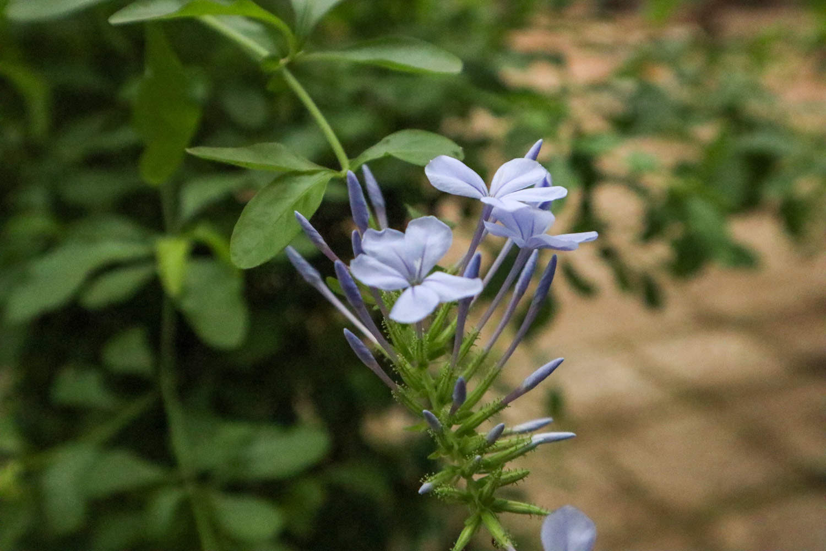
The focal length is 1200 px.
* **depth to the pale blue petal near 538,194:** 21.0 centimeters
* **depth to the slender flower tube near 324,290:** 23.5 centimeters
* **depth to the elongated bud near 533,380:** 21.8 centimeters
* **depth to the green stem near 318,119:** 25.5 centimeters
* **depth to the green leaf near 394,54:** 26.3 centimeters
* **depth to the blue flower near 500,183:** 21.7 centimeters
